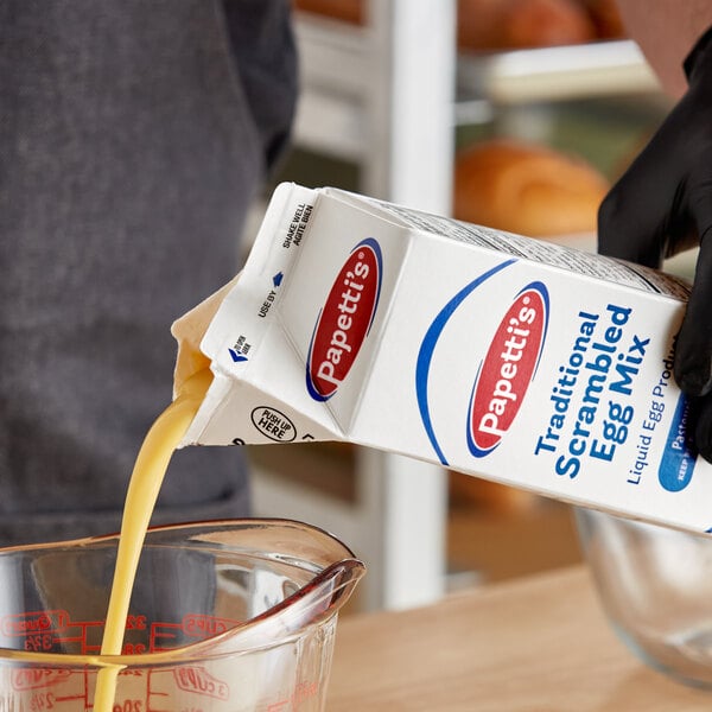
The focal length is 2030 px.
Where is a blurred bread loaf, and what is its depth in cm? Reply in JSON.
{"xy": [526, 189], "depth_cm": 207.4}
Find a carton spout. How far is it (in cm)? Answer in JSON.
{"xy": [195, 336], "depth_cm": 87.1}
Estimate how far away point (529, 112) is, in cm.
248.7
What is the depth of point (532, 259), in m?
0.86
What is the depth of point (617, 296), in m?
0.87
